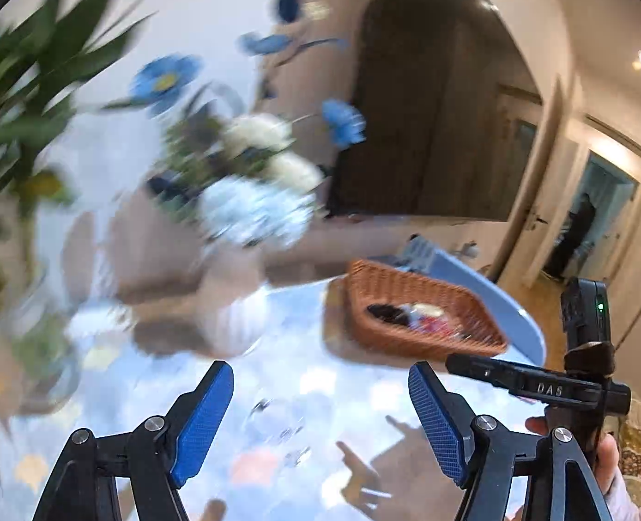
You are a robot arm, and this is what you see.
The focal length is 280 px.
(1) Tell me the distance from the viewpoint to the point at [368, 372].
Solution: 37.1 cm
(2) Tell me the distance from the viewpoint to the point at [542, 257].
Solution: 248.8 cm
(3) Tell me the distance from the viewpoint to the point at [350, 346].
Solution: 41.1 cm
(4) Tell me the distance from the viewpoint to the point at [296, 493].
Solution: 20.8 cm
(5) Tell me the distance from the viewpoint to the point at [509, 93].
Solution: 52.9 cm
(6) Tell me the distance from the viewpoint to the point at [157, 410].
Solution: 24.6 cm
